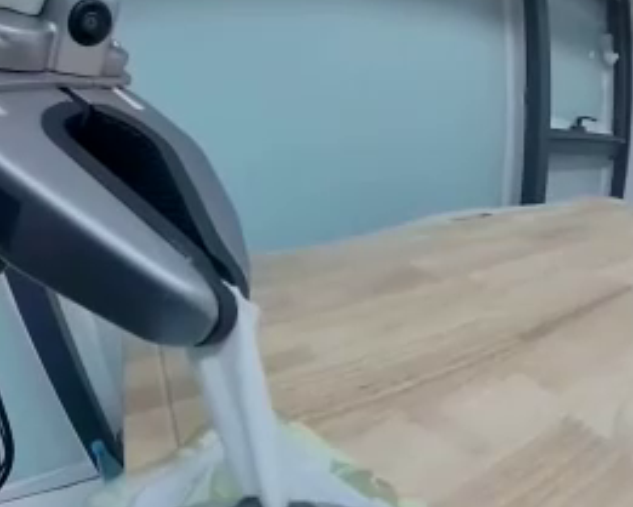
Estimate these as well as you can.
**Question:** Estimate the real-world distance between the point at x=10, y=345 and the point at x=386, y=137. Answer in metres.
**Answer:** Approx. 1.215 metres.

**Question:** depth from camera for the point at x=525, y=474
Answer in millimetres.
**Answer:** Approx. 176 millimetres.

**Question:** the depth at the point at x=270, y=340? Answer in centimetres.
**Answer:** Approx. 33.9 centimetres.

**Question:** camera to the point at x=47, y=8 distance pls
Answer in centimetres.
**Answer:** Approx. 10.4 centimetres.

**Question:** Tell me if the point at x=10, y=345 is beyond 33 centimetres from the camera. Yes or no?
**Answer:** Yes.

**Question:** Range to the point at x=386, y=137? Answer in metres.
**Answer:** Approx. 1.145 metres.

